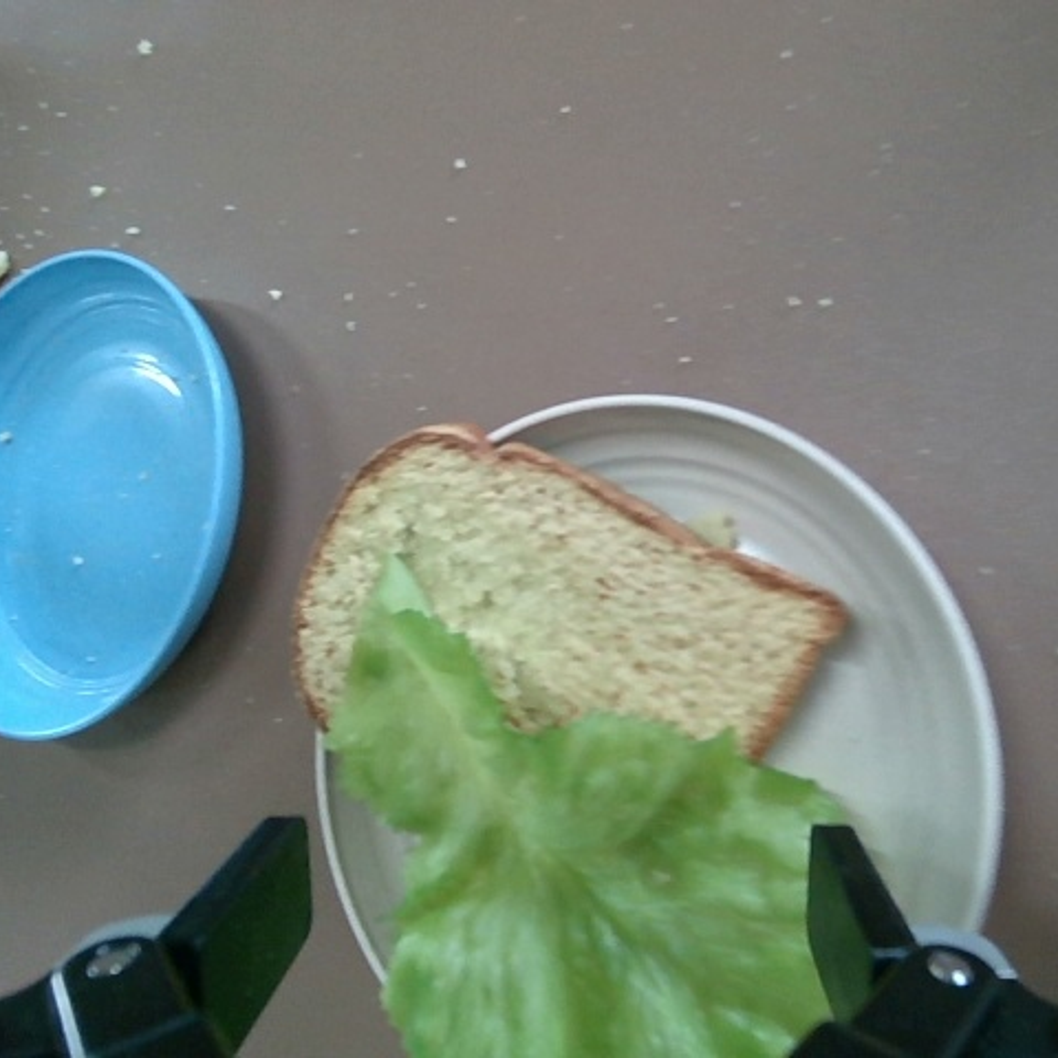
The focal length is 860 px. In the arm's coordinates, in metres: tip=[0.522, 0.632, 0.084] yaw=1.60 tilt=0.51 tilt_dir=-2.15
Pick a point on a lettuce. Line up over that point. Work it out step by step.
Lettuce: at (609, 865)
Where the gripper would land: (637, 816)
Offset right in the picture ≈ -0.006 m
Offset up in the picture ≈ -0.011 m
Picture right, in the arm's axes = (cos(yaw), sin(yaw)) = (cos(1.60), sin(1.60)) = (-0.029, 1.000)
Picture up, in the arm's axes = (-sin(yaw), cos(yaw)) = (-1.000, -0.029)
Move = offset right * picture right + offset up * picture up = -0.006 * (-0.029, 1.000) + (-0.011) * (-1.000, -0.029) = (0.011, -0.006) m
Target = tip + move = (0.522, 0.632) + (0.011, -0.006) = (0.533, 0.626) m
Length of the move = sqrt(0.011^2 + (-0.006)^2) = 0.013 m
Already lined up (within 0.02 m)? 0.013 < 0.02, so yes
